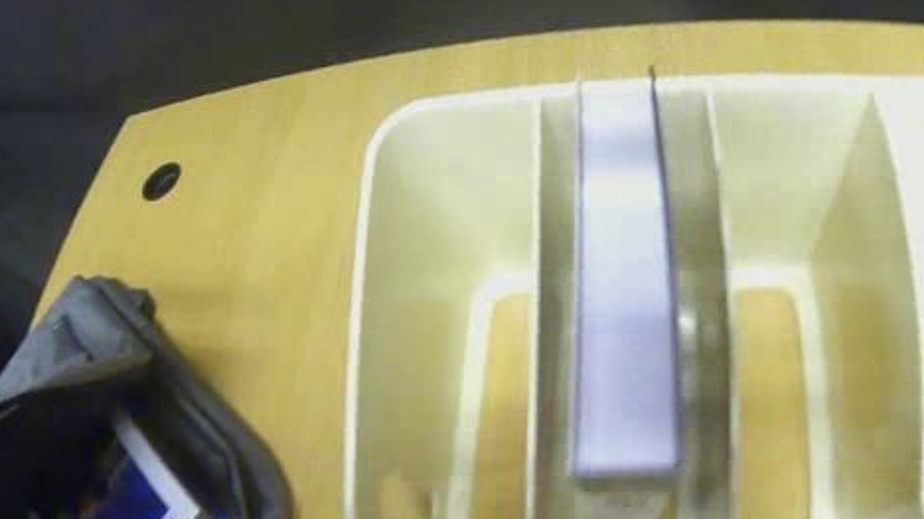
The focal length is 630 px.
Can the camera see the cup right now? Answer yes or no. No.
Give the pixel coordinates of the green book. Not found.
